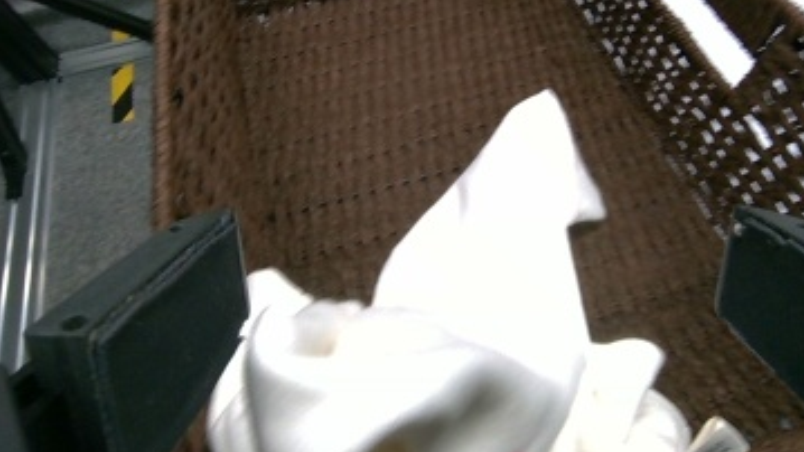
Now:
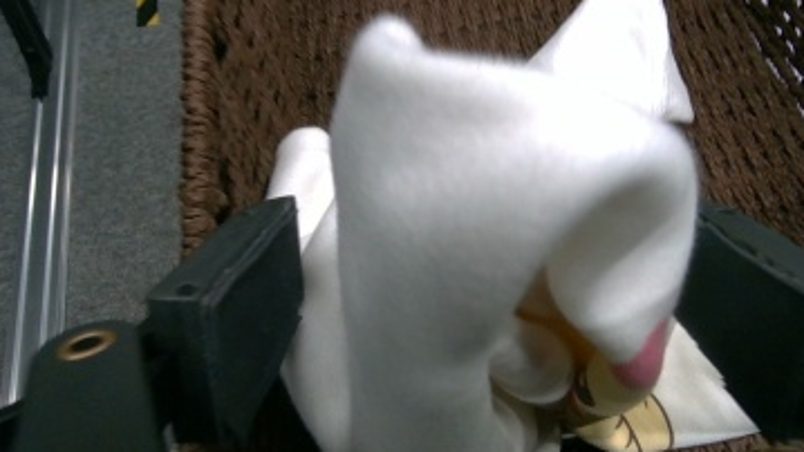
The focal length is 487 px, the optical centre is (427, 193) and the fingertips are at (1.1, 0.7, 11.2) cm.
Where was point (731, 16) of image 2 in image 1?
[633, 119]
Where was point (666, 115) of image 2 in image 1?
[578, 218]
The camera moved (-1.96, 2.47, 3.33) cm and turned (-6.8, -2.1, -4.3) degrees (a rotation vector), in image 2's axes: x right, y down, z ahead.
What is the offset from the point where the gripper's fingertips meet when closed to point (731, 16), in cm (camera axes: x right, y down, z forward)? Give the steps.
Same point in image 1: (633, 119)
Lens distortion: small
Without the rotation = (633, 119) rotated by (6.8, 2.1, 4.3) degrees = (667, 74)
Shift in x = 667 - 731 = -64 px
Pixels from centre = 667 - 427 = 240 px
Depth = (focal length × move right - pixels from centre × move ahead) / shift = (487 × (-1.96) - 240 × 3.33) / (-64) = (-954.52 - 799.2) / (-64) = -1753.72 / (-64) = 27.4 cm
Right of the camera ≈ 17.3 cm
Down from the camera ≈ -10.1 cm
From the fingertips = (right, down, depth) - fingertips = (17.3, -10.1, 27.4) - (1.1, 0.7, 11.2) = (16.2, -10.8, 16.2) cm
Between the fingers? no
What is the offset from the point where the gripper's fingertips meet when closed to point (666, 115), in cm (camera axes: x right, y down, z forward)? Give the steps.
Same point in image 1: (578, 218)
Lens distortion: small
Without the rotation = (578, 218) rotated by (6.8, 2.1, 4.3) degrees = (598, 172)
Shift in x = 598 - 666 = -68 px
Pixels from centre = 598 - 427 = 171 px
Depth = (focal length × move right - pixels from centre × move ahead) / shift = (487 × (-1.96) - 171 × 3.33) / (-68) = (-954.52 - 569.43) / (-68) = -1523.95 / (-68) = 22.4 cm
Right of the camera = (x - centre x) × depth / focal length = (666 - 427) × 22.4 / 487 = 11.0 cm
Down from the camera = (y - centre y) × depth / focal length = (115 - 193) × 22.4 / 487 = -3.6 cm
From the fingertips = (right, down, depth) - fingertips = (11.0, -3.6, 22.4) - (1.1, 0.7, 11.2) = (9.9, -4.3, 11.2) cm
Between the fingers? no
